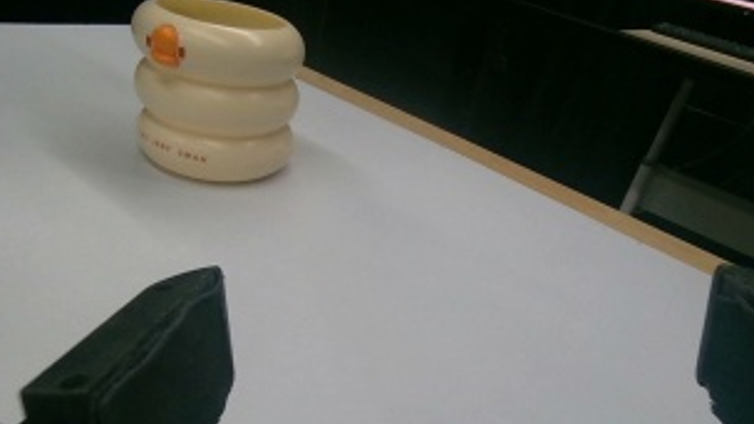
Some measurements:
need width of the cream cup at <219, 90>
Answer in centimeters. 9.8 cm
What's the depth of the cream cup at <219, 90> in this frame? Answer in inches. 12.6 in
